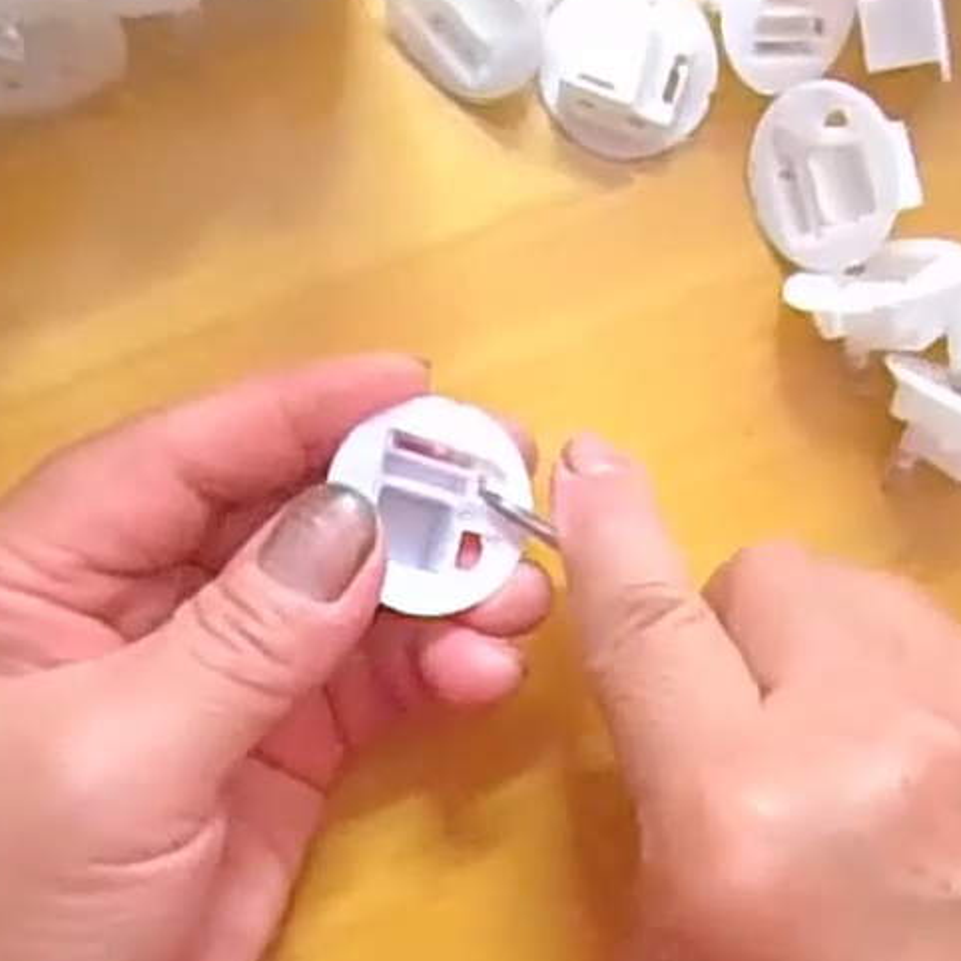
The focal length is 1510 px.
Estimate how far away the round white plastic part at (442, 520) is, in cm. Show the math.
Endpoints: (394, 406), (481, 605)
Real size ≈ 3.4 cm
Apparent size = √((481 − 394)² + (605 − 406)²) = 217 px
Distance from the camera = focal length × real size / apparent size = 1510 × 3.4 / 217 = 23.7 cm
